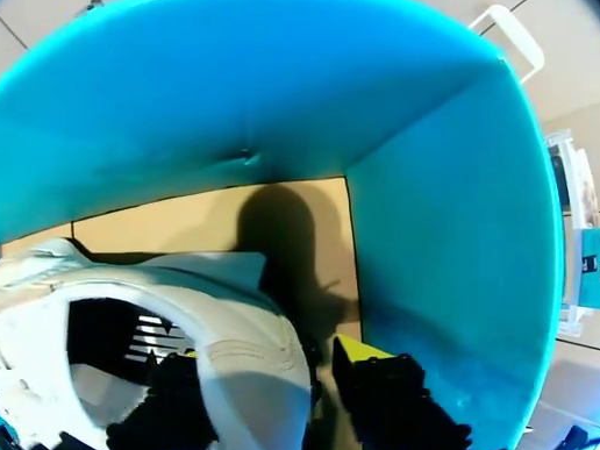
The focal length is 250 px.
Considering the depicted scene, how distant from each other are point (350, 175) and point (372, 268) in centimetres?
6.3

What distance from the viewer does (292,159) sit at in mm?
125

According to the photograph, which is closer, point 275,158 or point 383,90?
point 383,90

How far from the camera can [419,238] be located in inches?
3.94

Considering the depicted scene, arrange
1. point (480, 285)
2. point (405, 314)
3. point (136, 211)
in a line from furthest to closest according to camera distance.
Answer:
1. point (136, 211)
2. point (405, 314)
3. point (480, 285)

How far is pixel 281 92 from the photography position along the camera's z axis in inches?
2.52

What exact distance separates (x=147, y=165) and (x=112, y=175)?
19 millimetres

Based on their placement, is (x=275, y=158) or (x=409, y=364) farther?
(x=275, y=158)

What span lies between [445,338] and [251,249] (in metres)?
0.123

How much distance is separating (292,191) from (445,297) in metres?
0.114

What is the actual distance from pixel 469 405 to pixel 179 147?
157 mm

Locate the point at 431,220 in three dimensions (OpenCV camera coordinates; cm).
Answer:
(5.4, -0.3, 9.0)

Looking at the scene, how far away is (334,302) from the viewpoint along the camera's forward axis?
6.45 inches

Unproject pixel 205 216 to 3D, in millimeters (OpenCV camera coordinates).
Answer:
(-61, -6, 151)

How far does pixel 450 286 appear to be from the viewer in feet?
0.265

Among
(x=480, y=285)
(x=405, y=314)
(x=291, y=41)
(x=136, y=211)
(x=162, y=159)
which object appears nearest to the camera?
(x=291, y=41)

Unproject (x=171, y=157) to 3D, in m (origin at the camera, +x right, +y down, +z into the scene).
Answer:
(-0.054, -0.030, 0.091)

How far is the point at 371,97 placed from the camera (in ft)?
0.232

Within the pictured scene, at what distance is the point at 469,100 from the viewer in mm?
58

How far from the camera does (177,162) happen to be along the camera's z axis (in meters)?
0.097

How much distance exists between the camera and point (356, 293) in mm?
168

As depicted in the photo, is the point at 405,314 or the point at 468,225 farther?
the point at 405,314

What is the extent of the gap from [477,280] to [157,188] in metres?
0.158
